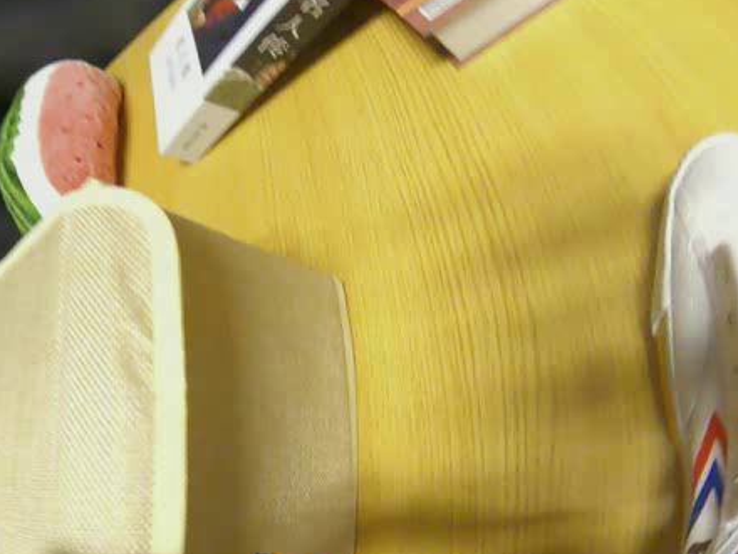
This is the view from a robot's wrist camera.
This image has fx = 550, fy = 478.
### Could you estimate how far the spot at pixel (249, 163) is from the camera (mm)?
433mm

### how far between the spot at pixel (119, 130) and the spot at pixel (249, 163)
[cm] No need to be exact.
27cm

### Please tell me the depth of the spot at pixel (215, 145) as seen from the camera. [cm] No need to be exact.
46cm

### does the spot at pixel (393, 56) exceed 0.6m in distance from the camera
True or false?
false

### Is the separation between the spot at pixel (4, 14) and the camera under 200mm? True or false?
false

